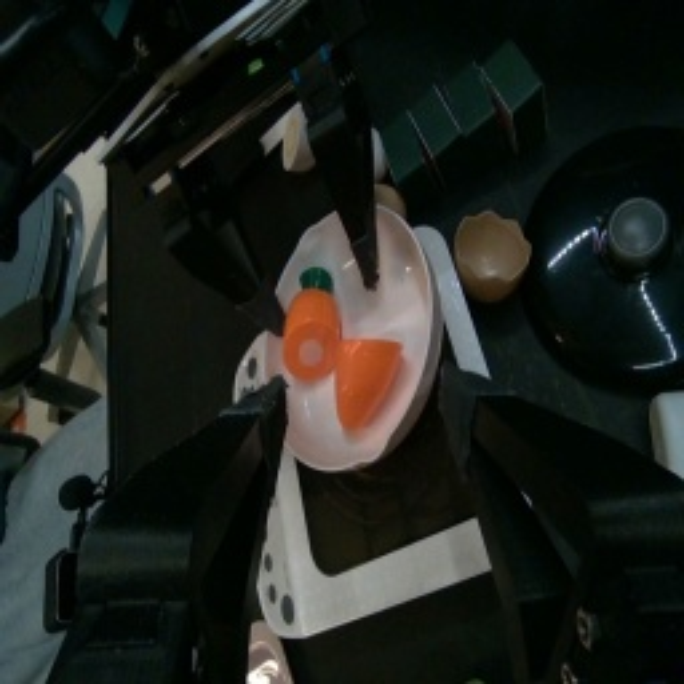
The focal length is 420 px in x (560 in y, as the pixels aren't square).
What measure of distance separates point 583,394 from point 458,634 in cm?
10.6

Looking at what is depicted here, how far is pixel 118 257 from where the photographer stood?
1.392ft

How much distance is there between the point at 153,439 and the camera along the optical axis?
1.113 feet

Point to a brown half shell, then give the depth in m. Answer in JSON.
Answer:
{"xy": [490, 252], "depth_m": 0.212}

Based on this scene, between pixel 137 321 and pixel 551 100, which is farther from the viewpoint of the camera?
pixel 137 321

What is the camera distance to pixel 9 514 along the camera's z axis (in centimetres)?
57.7

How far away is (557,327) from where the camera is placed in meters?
0.20

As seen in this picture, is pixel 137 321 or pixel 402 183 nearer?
pixel 402 183

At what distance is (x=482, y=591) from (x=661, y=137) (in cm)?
18.2

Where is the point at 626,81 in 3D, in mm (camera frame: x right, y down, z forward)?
(145, -100, 213)

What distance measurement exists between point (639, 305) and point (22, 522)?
0.71 m

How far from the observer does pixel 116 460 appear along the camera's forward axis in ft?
1.17

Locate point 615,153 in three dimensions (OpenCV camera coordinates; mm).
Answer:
(132, -68, 201)

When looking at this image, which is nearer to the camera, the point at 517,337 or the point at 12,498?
the point at 517,337

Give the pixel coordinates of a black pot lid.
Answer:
[610, 241]

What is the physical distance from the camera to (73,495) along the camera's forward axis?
0.34 metres

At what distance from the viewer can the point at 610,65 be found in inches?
8.63

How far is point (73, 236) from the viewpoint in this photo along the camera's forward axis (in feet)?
3.59

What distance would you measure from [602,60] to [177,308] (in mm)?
326
